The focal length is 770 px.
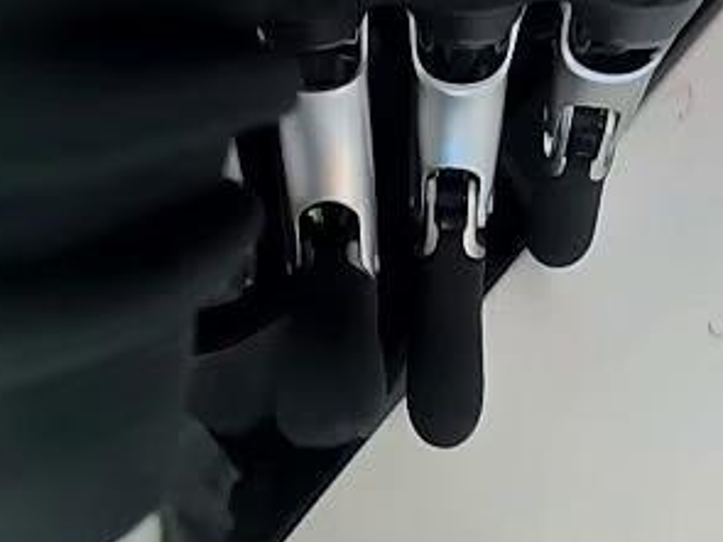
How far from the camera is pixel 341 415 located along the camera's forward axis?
5.41 inches

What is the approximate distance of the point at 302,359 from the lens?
13.2cm

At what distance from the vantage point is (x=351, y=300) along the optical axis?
13.0 cm

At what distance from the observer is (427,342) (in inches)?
5.54

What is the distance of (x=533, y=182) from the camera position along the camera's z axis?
157 mm

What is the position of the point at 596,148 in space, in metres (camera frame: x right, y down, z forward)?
(0.045, -0.023, 0.146)

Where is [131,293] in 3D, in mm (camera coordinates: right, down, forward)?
(-19, 2, 62)

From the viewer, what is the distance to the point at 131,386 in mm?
65

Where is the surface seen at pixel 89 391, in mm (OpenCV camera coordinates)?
(-22, 10, 62)

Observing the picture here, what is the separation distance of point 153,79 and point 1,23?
0.035ft

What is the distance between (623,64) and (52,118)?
0.100m

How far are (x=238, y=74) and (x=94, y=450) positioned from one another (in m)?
0.033

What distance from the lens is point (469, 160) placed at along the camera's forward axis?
0.138 metres

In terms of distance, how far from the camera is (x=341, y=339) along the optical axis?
0.131 meters

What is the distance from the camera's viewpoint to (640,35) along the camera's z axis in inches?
4.41
